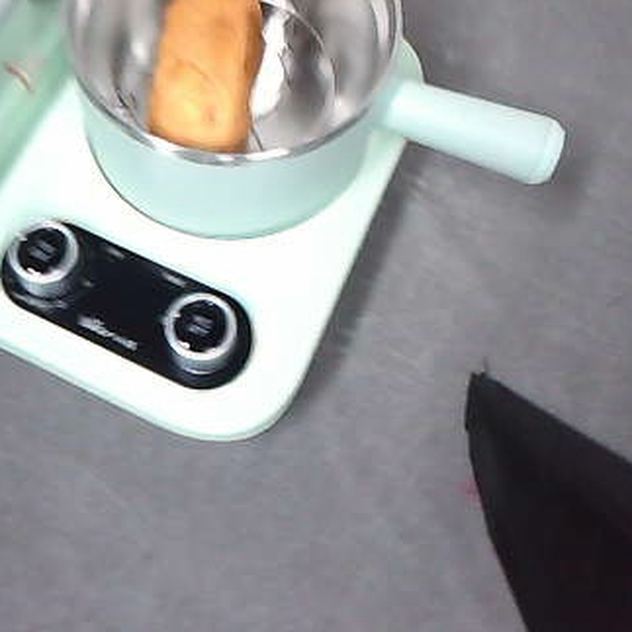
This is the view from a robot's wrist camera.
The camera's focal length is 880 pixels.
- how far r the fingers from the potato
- 28.5 centimetres
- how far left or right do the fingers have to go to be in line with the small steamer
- Right 1.5 centimetres
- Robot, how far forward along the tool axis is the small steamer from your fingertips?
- 26.8 centimetres
